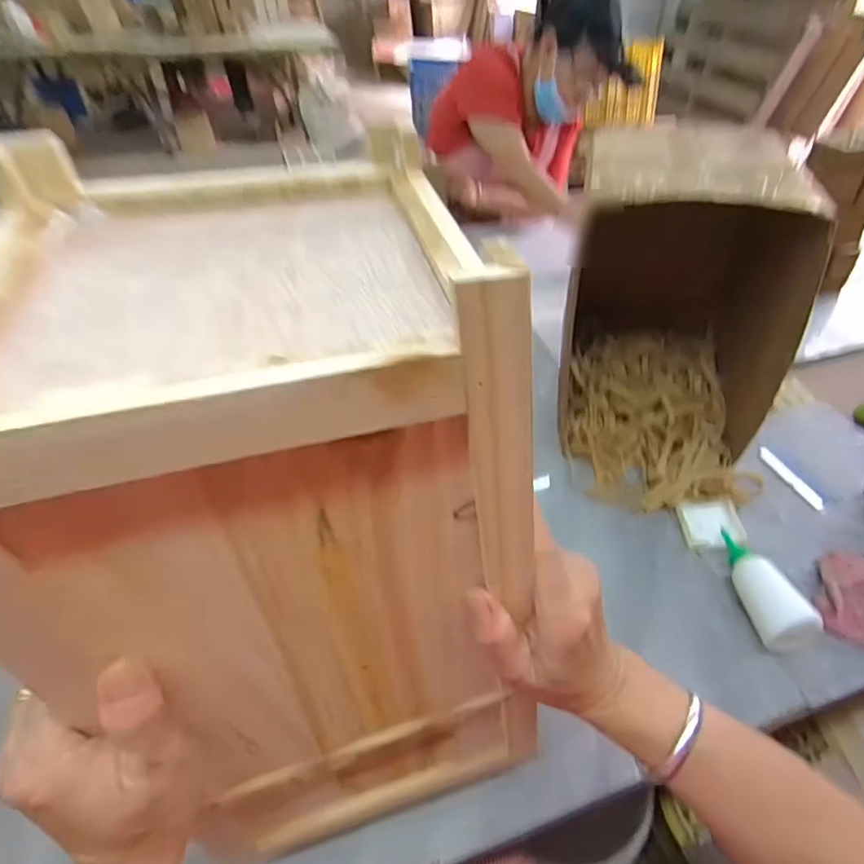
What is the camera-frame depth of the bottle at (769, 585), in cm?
61.6
